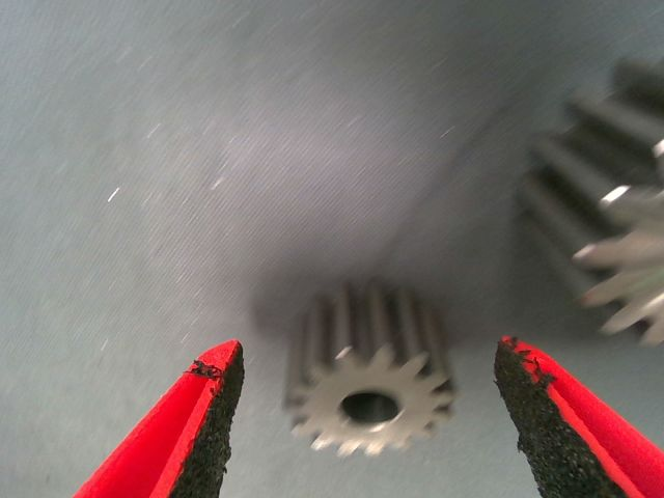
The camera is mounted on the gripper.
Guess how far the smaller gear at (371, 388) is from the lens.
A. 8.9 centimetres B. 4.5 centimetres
A.
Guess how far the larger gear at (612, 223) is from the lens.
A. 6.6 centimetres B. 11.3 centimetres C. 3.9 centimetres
A.
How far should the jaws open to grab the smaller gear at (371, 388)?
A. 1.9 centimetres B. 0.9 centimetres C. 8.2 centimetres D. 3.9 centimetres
D.
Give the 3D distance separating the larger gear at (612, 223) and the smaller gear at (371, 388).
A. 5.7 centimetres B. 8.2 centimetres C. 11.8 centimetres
A.
